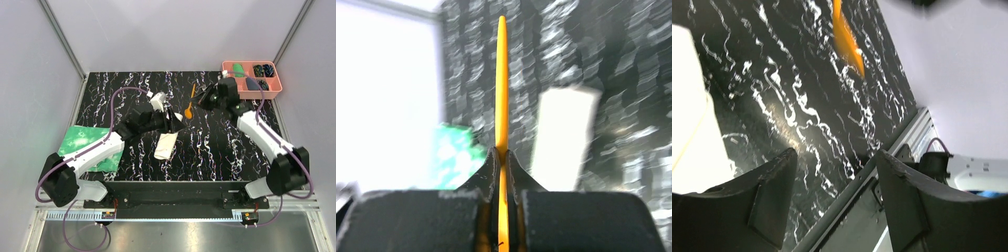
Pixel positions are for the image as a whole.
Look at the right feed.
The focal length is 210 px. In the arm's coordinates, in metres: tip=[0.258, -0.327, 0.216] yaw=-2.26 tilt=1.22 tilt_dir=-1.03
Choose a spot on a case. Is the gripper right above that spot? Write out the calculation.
Case: at (693, 131)
Going straight down, the gripper lands at: (744, 163)
Offset right in the picture ≈ -0.070 m
Offset up in the picture ≈ 0.030 m
Picture right, in the arm's axes = (cos(yaw), sin(yaw)) = (cos(-2.26), sin(-2.26)) = (-0.636, -0.772)
Picture up, in the arm's axes = (-sin(yaw), cos(yaw)) = (0.772, -0.636)
Move = offset right × picture right + offset up × picture up = -0.070 × (-0.636, -0.772) + 0.030 × (0.772, -0.636) = (0.068, 0.035) m
New position = tip + move = (0.258, -0.327) + (0.068, 0.035) = (0.326, -0.292) m
Length of the move = √(0.068² + 0.035²) = 0.076 m
Lined up (within 0.02 m)? 0.076 ≥ 0.02, so no
